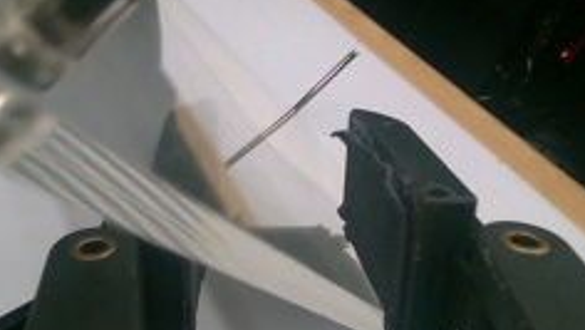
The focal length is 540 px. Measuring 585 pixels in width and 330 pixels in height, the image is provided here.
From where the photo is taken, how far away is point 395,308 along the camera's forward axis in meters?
0.085

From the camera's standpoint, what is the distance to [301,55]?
20.10 inches

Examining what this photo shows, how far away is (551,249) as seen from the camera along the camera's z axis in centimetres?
7.2

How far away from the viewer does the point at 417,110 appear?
19.66 inches

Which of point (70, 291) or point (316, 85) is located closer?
point (70, 291)

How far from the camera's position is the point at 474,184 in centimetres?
43.3

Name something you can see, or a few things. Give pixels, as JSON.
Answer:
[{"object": "plate", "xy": [75, 147]}]

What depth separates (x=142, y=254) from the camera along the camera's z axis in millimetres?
72

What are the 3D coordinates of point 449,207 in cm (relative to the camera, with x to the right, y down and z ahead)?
(2.1, 0.5, 7.6)

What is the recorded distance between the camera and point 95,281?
62 millimetres

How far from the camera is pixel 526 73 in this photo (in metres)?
1.864

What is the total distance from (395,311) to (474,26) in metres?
1.675

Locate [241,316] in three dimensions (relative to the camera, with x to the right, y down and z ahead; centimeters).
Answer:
(-2.6, 7.3, 26.9)

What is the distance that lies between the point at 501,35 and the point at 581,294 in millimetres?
1683

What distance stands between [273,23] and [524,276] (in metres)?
0.507

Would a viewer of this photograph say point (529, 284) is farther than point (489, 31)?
No

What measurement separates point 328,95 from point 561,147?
5.492ft

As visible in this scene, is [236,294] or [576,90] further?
[576,90]
